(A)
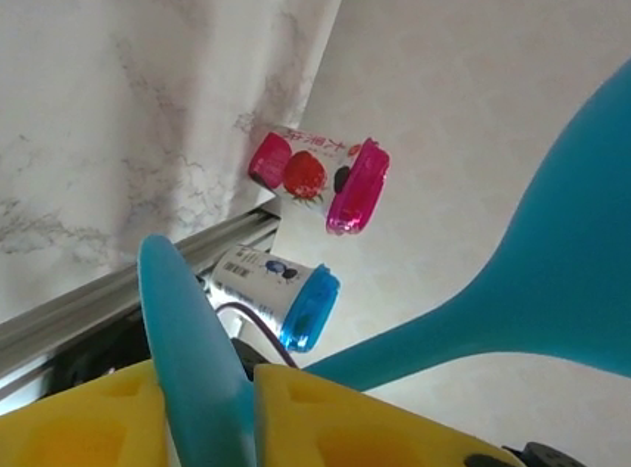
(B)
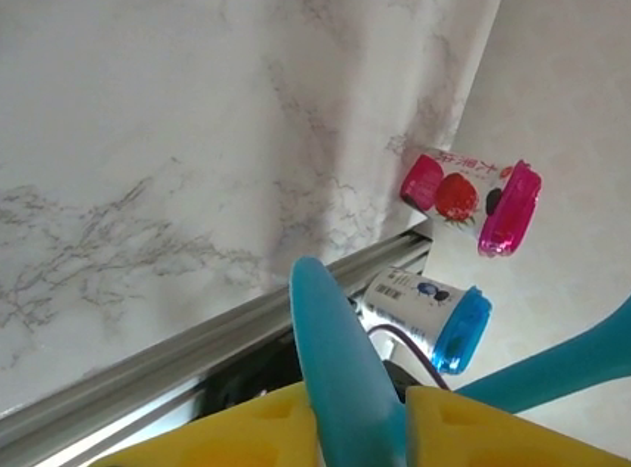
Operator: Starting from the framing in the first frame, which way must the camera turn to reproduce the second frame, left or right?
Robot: left
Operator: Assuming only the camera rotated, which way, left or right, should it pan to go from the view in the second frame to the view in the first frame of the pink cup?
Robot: right
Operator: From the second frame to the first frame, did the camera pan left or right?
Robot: right
